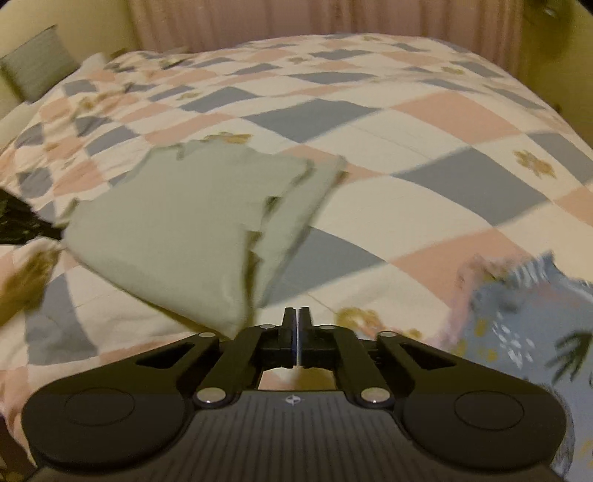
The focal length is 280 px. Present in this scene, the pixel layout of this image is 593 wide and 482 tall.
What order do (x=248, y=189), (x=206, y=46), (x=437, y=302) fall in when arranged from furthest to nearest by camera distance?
(x=206, y=46) > (x=248, y=189) > (x=437, y=302)

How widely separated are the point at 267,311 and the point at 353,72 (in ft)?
2.147

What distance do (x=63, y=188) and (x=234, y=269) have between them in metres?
0.498

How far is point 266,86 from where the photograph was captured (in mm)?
560

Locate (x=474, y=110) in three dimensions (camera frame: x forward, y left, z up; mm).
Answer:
(335, -289, 229)

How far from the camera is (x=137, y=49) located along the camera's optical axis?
140.6 cm

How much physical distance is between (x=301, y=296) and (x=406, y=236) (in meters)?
0.110

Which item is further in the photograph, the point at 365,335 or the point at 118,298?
the point at 118,298

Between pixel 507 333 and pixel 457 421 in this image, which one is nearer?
pixel 457 421

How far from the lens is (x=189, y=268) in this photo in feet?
0.831

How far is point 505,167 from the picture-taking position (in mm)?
283

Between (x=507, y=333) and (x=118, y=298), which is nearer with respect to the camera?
(x=507, y=333)

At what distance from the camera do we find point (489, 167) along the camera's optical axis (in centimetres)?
28.7

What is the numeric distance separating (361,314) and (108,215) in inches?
13.63

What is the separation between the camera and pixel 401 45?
0.750 meters

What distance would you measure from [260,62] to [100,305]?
2.797 ft

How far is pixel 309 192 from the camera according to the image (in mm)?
305

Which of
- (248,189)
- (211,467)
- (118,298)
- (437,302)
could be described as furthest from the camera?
(248,189)

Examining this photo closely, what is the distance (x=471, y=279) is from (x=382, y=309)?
0.251ft

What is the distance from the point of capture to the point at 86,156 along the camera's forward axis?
484 mm

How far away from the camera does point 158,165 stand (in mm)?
396

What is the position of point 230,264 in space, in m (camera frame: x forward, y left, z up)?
(0.256, 0.061, -0.011)

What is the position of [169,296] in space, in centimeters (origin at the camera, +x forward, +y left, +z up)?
(23.1, 11.5, -4.0)
